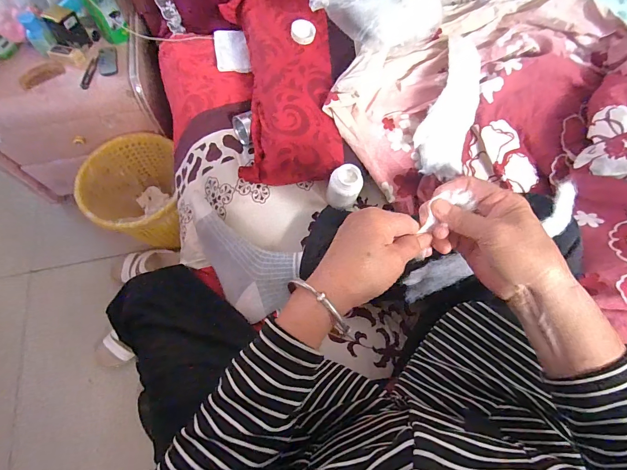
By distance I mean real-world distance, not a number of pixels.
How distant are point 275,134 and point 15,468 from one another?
1.122 meters

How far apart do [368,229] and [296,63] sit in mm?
387

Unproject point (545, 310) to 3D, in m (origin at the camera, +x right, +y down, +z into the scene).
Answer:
(0.191, 0.062, 0.277)

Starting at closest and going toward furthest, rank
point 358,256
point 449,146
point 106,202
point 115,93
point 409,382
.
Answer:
point 358,256 < point 409,382 < point 449,146 < point 115,93 < point 106,202

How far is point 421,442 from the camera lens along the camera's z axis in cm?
22.3

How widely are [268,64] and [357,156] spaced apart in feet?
0.683

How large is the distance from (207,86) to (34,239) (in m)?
0.841

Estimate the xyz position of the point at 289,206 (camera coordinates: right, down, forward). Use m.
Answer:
(-0.041, -0.049, 0.579)

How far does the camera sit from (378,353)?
51.0 cm

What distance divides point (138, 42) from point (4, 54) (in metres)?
0.319

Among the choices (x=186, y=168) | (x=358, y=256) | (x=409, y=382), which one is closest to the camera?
(x=358, y=256)

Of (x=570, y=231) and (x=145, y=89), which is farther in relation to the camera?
(x=145, y=89)

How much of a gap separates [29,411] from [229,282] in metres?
0.863

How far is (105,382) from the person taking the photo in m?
1.043

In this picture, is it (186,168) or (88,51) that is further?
(88,51)

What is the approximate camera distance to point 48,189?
1016mm

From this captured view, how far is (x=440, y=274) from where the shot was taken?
434 mm

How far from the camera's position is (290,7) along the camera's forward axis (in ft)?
1.955

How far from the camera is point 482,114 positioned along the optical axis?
534 millimetres

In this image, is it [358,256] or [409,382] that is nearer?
[358,256]

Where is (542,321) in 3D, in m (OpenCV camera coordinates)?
(0.194, 0.073, 0.284)

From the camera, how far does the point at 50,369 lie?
3.169ft

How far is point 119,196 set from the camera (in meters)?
0.905
